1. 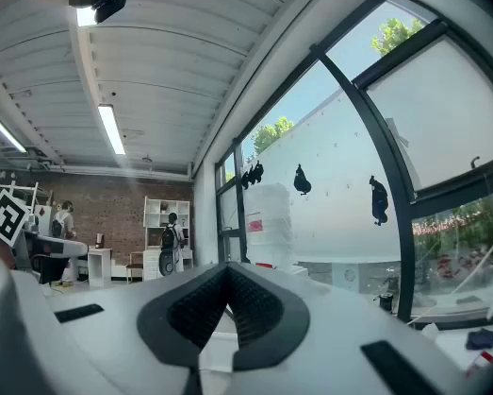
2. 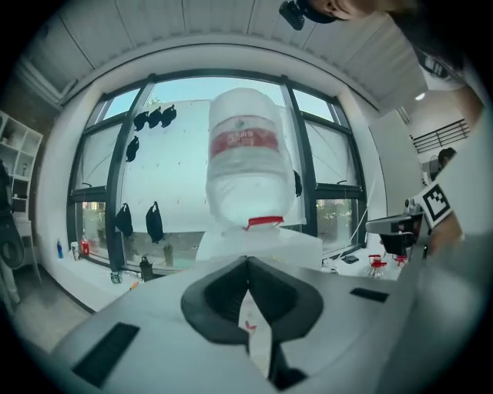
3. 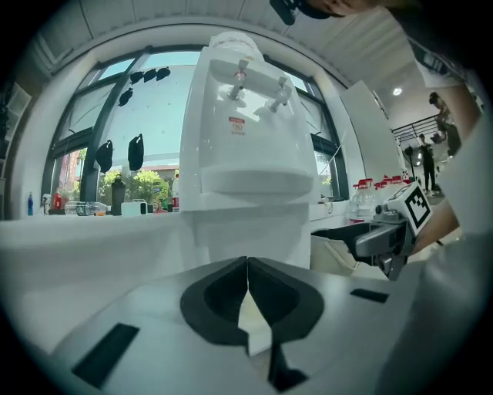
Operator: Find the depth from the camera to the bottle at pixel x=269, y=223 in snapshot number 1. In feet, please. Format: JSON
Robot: {"answer_ft": 2.4}
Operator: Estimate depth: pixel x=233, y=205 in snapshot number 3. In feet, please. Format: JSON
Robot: {"answer_ft": 0.5}
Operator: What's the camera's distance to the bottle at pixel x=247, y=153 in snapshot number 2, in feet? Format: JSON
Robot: {"answer_ft": 0.8}
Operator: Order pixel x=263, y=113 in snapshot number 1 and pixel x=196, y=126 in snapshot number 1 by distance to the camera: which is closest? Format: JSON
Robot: {"answer": "pixel x=263, y=113 in snapshot number 1"}
